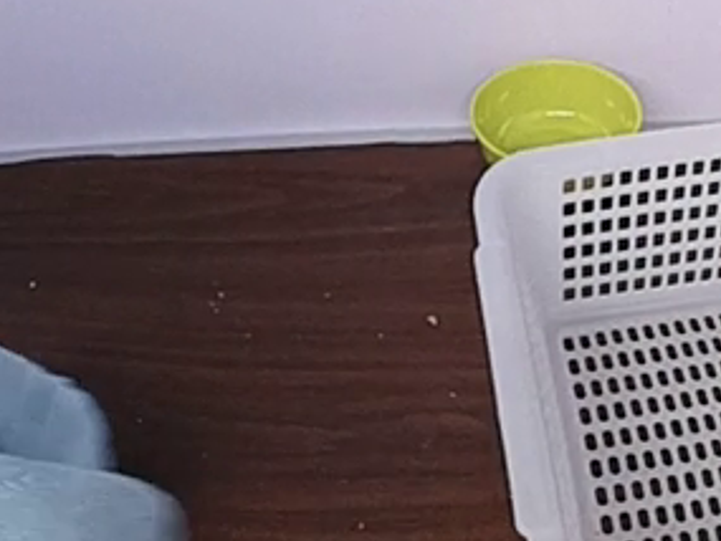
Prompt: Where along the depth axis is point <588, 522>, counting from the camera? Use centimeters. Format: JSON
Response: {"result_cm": 40.3}

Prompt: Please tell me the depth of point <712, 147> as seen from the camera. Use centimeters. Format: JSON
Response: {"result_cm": 42.6}

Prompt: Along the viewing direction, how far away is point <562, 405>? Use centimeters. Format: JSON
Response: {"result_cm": 44.7}

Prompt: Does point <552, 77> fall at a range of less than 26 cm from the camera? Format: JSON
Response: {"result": false}

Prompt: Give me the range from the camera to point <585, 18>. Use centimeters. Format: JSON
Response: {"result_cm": 55.6}

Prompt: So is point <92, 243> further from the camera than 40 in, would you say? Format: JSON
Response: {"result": false}

